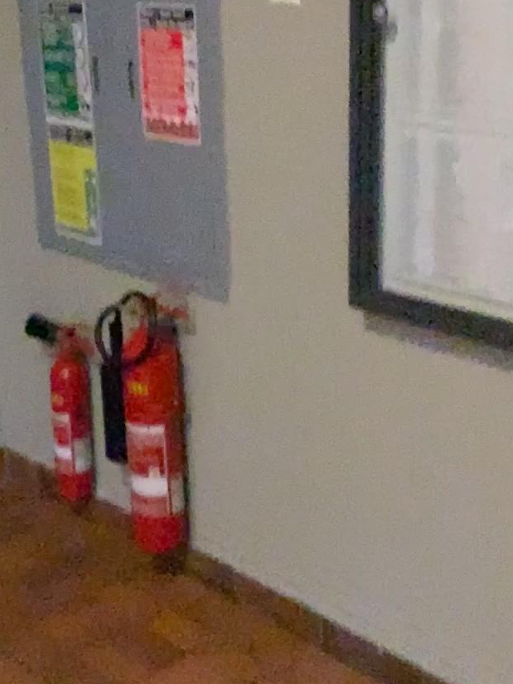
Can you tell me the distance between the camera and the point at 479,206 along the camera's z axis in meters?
2.45

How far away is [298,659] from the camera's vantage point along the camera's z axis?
9.99ft

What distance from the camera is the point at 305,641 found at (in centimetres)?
311

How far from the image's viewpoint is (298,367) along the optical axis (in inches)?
116

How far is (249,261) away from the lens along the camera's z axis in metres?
2.98

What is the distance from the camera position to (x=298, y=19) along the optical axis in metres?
2.65

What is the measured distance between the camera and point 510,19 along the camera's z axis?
2.29 meters

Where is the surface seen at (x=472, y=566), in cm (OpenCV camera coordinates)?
(43, 45, 268)

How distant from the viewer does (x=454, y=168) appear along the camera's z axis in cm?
247

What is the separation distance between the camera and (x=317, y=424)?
2.93 meters
